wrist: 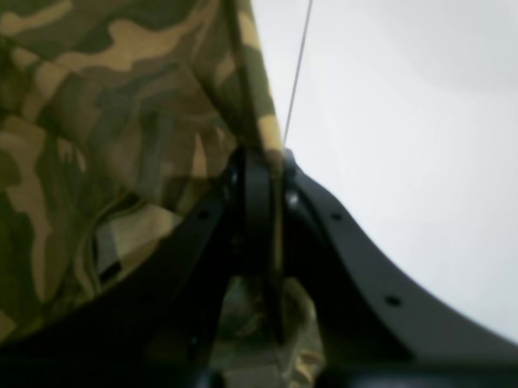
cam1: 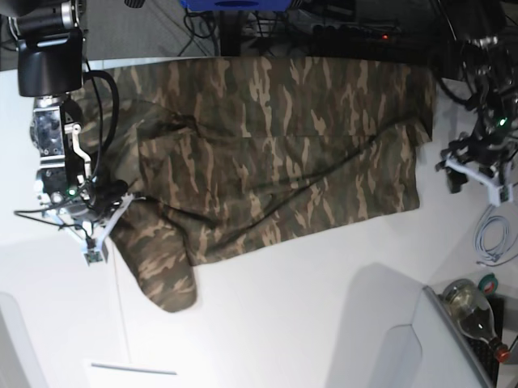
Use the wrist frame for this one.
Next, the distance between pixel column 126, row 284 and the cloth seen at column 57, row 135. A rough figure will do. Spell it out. Four inches
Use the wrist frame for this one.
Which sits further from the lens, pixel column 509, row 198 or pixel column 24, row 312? Pixel column 509, row 198
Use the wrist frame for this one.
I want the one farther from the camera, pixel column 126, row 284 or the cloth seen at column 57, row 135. The cloth seen at column 57, row 135
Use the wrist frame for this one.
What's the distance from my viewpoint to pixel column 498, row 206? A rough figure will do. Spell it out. Seven inches
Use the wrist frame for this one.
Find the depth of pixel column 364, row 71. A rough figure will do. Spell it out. Six inches
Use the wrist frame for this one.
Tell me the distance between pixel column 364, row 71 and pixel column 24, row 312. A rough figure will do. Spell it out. Eight inches
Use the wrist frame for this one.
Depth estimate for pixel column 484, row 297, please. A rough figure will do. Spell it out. Eight inches
